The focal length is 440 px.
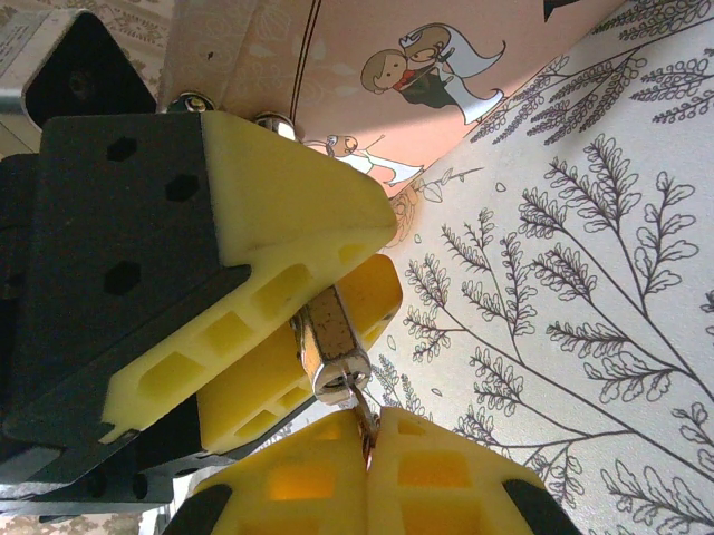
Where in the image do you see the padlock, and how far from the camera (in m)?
(333, 337), 0.083 m

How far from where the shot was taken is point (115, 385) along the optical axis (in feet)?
0.214

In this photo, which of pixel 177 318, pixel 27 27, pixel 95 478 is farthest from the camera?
pixel 27 27

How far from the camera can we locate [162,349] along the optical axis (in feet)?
0.219

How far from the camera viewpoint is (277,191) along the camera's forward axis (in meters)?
0.074

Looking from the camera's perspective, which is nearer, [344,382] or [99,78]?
[344,382]

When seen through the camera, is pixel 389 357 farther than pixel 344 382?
Yes

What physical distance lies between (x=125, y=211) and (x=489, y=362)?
8.8cm

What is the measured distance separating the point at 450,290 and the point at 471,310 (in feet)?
0.038

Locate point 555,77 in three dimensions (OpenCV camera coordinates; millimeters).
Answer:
(48, -47, 107)

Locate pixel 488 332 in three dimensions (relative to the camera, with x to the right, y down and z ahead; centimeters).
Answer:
(3.3, 1.7, 11.3)

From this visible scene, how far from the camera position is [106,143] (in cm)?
7.9

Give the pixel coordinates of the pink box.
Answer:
[519,47]

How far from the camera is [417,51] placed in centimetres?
10.8

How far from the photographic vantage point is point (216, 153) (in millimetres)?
75

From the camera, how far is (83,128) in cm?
8.2

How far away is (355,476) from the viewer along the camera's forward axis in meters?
0.065

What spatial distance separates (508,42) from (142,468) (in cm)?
13.5

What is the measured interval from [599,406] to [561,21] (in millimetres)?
86
